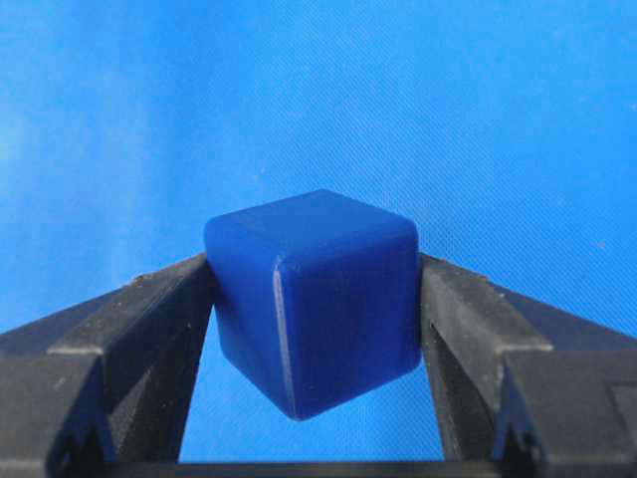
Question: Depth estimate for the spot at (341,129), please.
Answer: 25.4 centimeters

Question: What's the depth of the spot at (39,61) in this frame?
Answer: 27.7 centimeters

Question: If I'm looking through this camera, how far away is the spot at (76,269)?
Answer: 25.0 centimeters

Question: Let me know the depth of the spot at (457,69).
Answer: 25.7 centimeters

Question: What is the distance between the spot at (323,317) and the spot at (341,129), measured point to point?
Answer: 14.7 centimeters

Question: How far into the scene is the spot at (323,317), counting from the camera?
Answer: 12.0 centimeters

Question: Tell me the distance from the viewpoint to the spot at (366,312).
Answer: 12.6 centimeters

